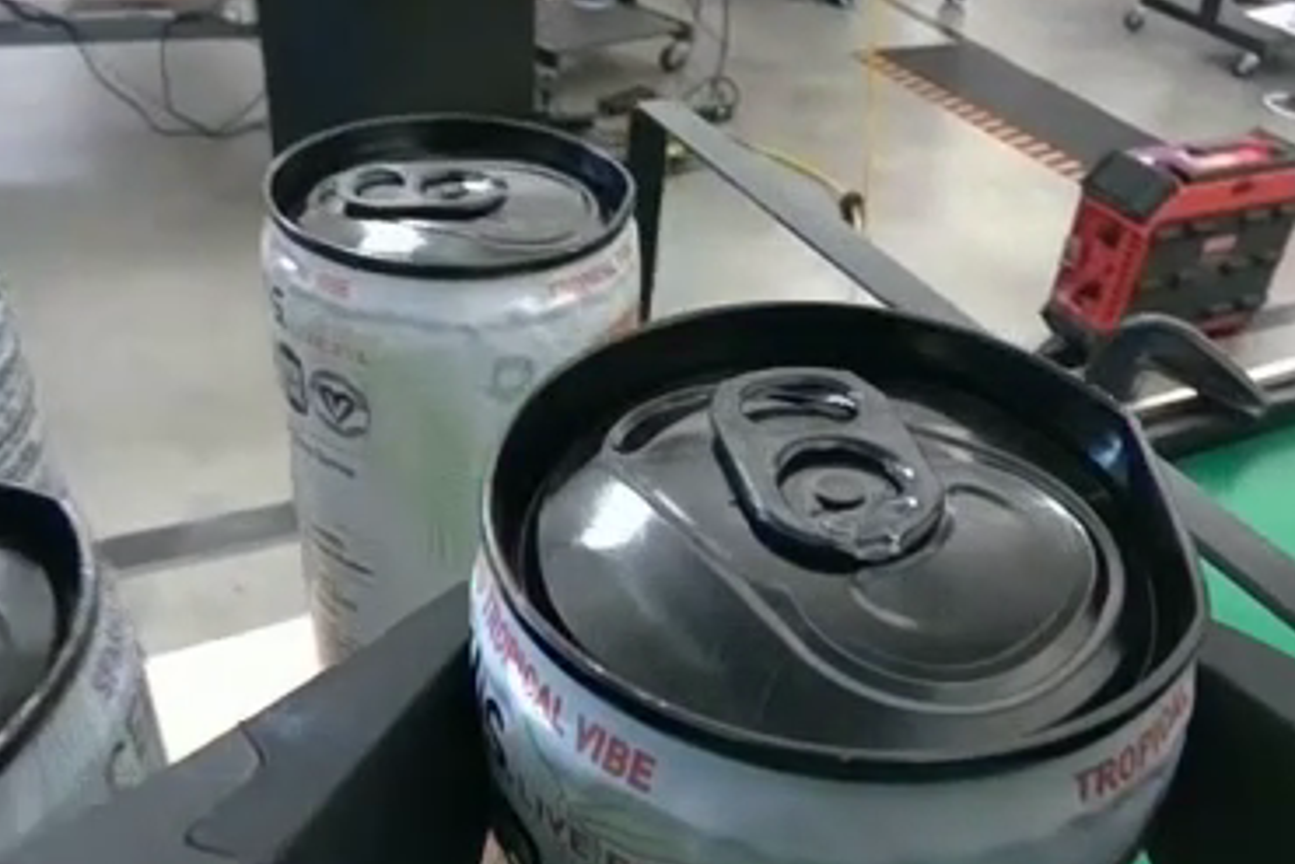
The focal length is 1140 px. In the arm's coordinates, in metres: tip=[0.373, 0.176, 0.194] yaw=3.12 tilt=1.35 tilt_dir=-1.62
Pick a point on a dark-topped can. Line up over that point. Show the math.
Dark-topped can: at (796, 554)
Spot straight below the gripper: (807, 637)
Error right in the picture ≈ -0.006 m
Error up in the picture ≈ -0.016 m (measured parallel to the ground, though from here the point appears above the landing spot)
Picture right, in the arm's axes = (cos(yaw), sin(yaw)) = (cos(3.12), sin(3.12)) = (-1.000, 0.022)
Picture up, in the arm's axes = (-sin(yaw), cos(yaw)) = (-0.022, -1.000)
Move = error right · picture right + error up · picture up = -0.006 · (-1.000, 0.022) + (-0.016) · (-0.022, -1.000) = (0.006, 0.016) m
New position = tip + move = (0.373, 0.176) + (0.006, 0.016) = (0.379, 0.192) m
Distance to move = √(0.006² + 0.016²) = 0.017 m
Lined up already (within 0.02 m)? 0.017 < 0.02, so yes
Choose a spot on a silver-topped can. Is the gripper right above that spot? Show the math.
Silver-topped can: at (449, 197)
Spot straight below the gripper: (807, 637)
Error right in the picture ≈ -0.050 m
Error up in the picture ≈ 0.079 m
Picture right, in the arm's axes = (cos(yaw), sin(yaw)) = (cos(3.12), sin(3.12)) = (-1.000, 0.022)
Picture up, in the arm's axes = (-sin(yaw), cos(yaw)) = (-0.022, -1.000)
Move = error right · picture right + error up · picture up = -0.050 · (-1.000, 0.022) + 0.079 · (-0.022, -1.000) = (0.048, -0.080) m
New position = tip + move = (0.373, 0.176) + (0.048, -0.080) = (0.421, 0.096) m
Distance to move = √(0.048² + (-0.080)²) = 0.093 m
Lined up (within 0.02 m)? 0.093 ≥ 0.02, so no
